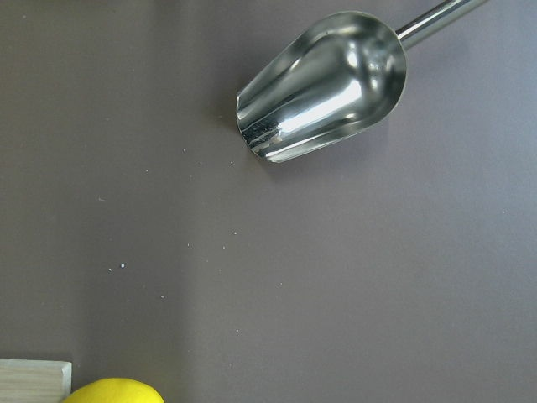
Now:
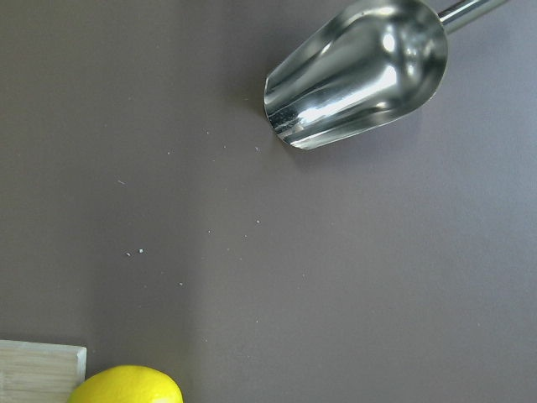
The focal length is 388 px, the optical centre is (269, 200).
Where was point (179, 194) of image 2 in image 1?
[158, 209]
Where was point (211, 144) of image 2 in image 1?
[187, 160]
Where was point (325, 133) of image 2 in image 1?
[296, 145]
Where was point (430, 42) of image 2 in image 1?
[391, 57]
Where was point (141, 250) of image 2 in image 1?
[123, 265]
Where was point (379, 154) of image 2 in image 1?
[350, 164]
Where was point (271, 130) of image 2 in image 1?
[245, 145]
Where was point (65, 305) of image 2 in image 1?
[50, 321]
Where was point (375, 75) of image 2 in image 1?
[341, 89]
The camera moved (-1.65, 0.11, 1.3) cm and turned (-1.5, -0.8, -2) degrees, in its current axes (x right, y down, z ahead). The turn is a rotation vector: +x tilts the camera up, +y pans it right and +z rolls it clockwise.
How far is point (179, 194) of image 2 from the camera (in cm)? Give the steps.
Same point in image 1: (158, 209)
Lens distortion: small
Without the rotation = (158, 209) rotated by (1.5, 0.8, 2) degrees = (164, 195)
Disparity in x = 164 - 179 = -15 px
Pixels from centre = 164 - 269 = -105 px
Depth = (focal length * move right - pixels from centre * move ahead) / disparity = (388 * (-1.65) - (-105) * 1.3) / (-15) = (-640.2 - (-136.5)) / (-15) = -503.7 / (-15) = 33.6 cm
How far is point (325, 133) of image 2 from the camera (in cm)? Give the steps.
Same point in image 1: (296, 145)
Lens distortion: small
Without the rotation = (296, 145) rotated by (1.5, 0.8, 2) degrees = (304, 136)
Disparity in x = 304 - 325 = -21 px
Pixels from centre = 304 - 269 = 35 px
Depth = (focal length * move right - pixels from centre * move ahead) / disparity = (388 * (-1.65) - 35 * 1.3) / (-21) = (-640.2 - 45.5) / (-21) = -685.7 / (-21) = 32.7 cm
